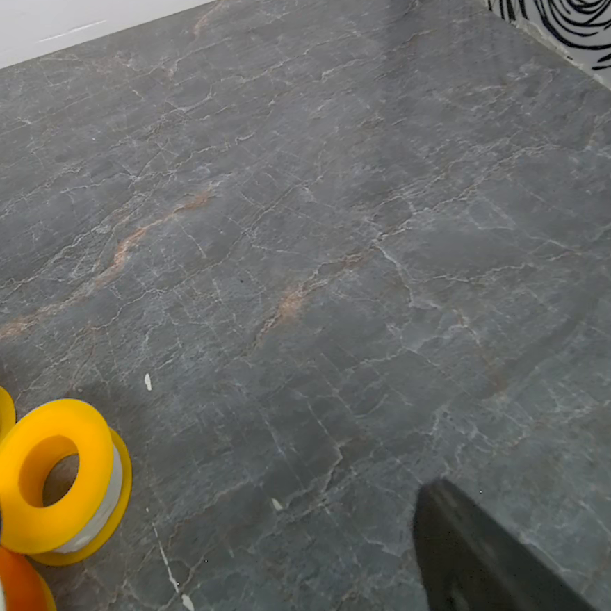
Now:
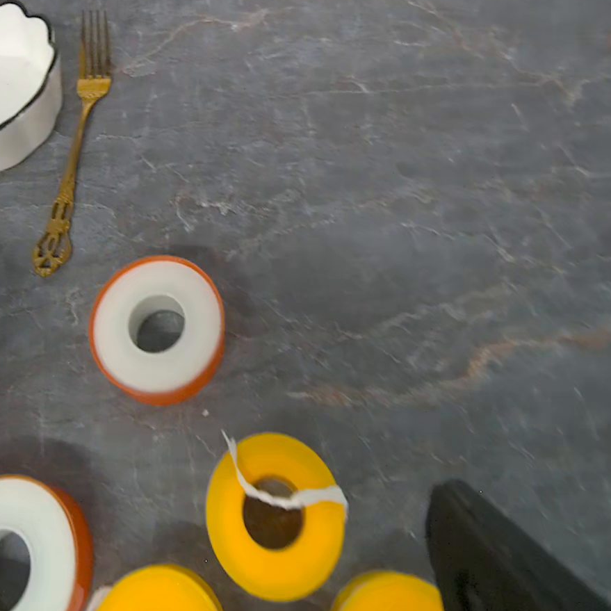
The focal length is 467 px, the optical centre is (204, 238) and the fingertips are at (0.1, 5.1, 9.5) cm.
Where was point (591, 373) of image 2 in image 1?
[198, 220]
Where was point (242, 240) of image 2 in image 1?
out of view
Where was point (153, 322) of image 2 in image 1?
out of view
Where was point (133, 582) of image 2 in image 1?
out of view
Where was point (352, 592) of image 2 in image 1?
[5, 438]
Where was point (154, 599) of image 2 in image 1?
out of view
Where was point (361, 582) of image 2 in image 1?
[13, 428]
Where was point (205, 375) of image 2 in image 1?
out of view
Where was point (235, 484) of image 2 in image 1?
out of view
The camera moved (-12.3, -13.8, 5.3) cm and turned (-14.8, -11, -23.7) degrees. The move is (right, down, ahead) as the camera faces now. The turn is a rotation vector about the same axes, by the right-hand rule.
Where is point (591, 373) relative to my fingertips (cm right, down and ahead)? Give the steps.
Match in image 1: (198, 220)
Lens distortion: small
With the camera's turn undone = (198, 220) rotated by (14.8, 11, 23.7) degrees = (322, 115)
Shift in x = 322 - 591 = -269 px
Pixels from centre = 322 - 204 = 118 px
Depth = (focal length · move right - pixels from centre · move ahead) / shift = (467 · (-12.3) - 118 · 5.3) / (-269) = (-5744.1 - 625.4) / (-269) = -6369.5 / (-269) = 23.7 cm
Right of the camera ≈ 19.8 cm
Down from the camera ≈ 6.4 cm
From the fingertips = (right, down, depth) - fingertips = (19.8, 6.4, 23.7) - (0.1, 5.1, 9.5) = (19.7, 1.3, 14.2) cm
Between the fingers? no
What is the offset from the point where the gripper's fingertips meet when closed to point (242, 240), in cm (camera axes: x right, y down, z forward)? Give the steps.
Match in image 1: out of view, so can't triangulate
Depth by eye ≈ 29.1 cm
Right of the camera = (x - centre x) · depth / focal length = (242 - 204) · 29.1 / 467 = 2.4 cm
Down from the camera = (y - centre y) · depth / focal length = (240 - 238) · 29.1 / 467 = 0.1 cm
From the fingertips = (right, down, depth) - fingertips = (2.4, 0.1, 29.1) - (0.1, 5.1, 9.5) = (2.3, -5.0, 19.6) cm
Between the fingers? no
